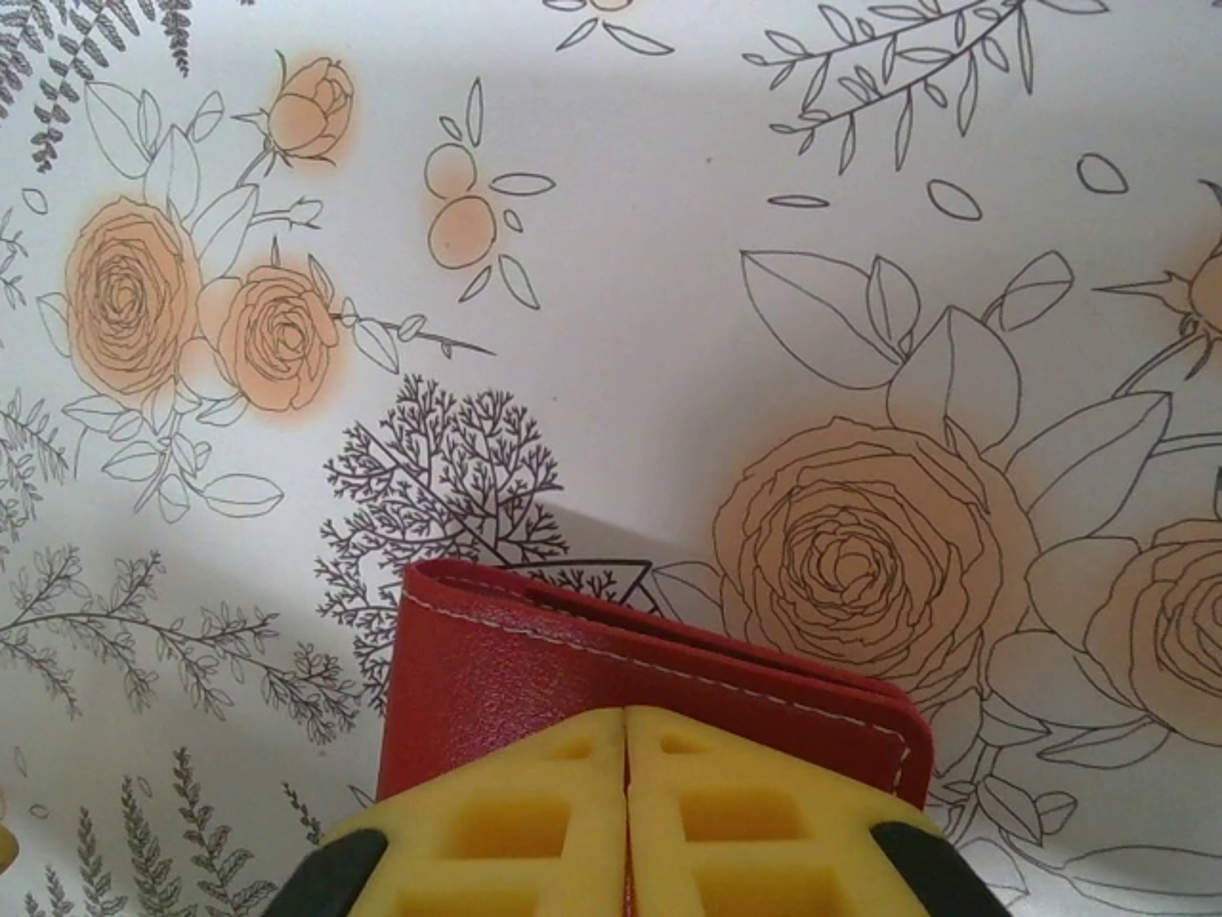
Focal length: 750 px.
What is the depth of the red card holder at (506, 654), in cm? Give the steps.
Actual size ≈ 6.9 cm
Edges: (389, 678), (892, 685)
Size in the image = sqrt((892 - 389)^2 + (685 - 678)^2) = 503 px
Depth = focal length * actual size / size in the image = 750 * 6.9 / 503 = 10.3 cm
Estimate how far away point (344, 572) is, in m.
0.131
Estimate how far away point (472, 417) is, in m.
0.119
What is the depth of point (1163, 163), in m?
0.083
